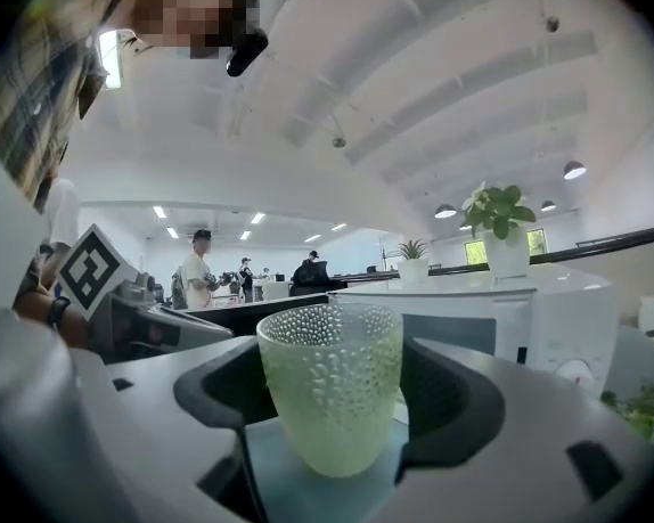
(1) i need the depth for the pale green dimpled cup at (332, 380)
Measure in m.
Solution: 0.06 metres.
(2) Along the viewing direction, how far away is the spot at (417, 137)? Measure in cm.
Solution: 267 centimetres.
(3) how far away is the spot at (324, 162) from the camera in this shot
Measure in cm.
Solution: 324 centimetres.
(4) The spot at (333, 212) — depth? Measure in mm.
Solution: 3337 millimetres.
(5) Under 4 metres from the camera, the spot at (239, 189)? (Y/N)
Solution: Y.
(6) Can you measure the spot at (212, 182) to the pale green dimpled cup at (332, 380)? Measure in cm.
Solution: 300 centimetres.
